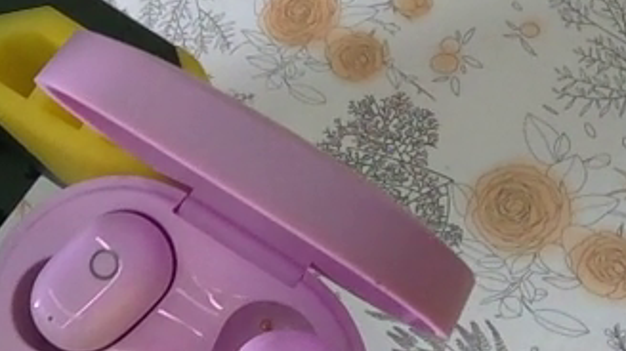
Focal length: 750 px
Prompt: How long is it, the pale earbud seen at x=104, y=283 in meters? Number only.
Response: 0.022

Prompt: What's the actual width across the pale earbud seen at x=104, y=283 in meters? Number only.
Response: 0.015

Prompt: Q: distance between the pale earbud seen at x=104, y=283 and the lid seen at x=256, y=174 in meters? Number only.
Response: 0.028

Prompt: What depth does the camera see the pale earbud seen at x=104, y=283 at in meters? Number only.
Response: 0.104

